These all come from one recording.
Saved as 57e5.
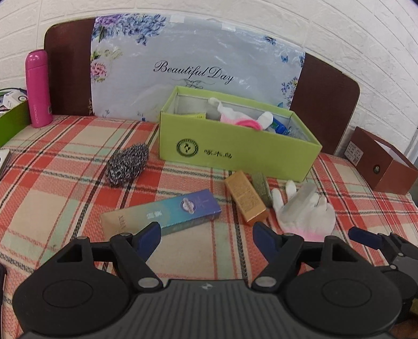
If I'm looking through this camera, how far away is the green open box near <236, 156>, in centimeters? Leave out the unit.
32.6

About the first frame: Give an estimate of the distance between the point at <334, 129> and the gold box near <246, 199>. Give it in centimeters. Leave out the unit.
41.0

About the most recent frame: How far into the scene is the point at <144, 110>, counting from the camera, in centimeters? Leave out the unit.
44.0

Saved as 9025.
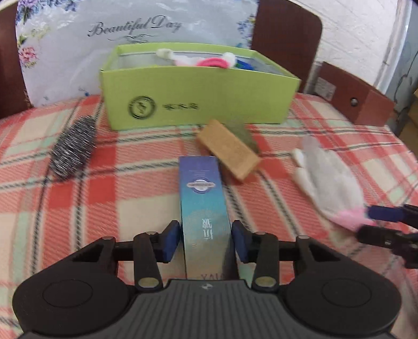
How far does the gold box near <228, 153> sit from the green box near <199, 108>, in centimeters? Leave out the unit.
9.0

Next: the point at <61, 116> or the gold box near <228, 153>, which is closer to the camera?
gold box near <228, 153>

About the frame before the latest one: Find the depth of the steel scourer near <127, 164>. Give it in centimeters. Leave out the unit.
26.0

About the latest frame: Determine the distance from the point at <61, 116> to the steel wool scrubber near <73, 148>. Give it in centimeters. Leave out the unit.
15.2

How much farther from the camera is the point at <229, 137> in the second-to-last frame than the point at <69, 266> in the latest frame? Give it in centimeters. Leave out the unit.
24.5

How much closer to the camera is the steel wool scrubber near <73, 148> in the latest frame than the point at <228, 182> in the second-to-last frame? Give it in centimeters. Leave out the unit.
12.0

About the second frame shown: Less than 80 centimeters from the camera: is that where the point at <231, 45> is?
Yes.

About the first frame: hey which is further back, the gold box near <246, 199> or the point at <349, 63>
point at <349, 63>

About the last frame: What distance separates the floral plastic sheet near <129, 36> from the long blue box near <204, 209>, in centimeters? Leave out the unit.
33.7

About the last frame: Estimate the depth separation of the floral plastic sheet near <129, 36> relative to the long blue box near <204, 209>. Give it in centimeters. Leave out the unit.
13.6

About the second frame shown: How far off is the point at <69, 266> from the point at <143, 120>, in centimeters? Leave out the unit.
21.8

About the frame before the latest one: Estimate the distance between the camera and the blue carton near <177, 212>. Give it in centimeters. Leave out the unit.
22.8

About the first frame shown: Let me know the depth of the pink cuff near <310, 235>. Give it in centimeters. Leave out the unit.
25.4

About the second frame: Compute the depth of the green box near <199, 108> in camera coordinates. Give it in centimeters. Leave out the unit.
25.9

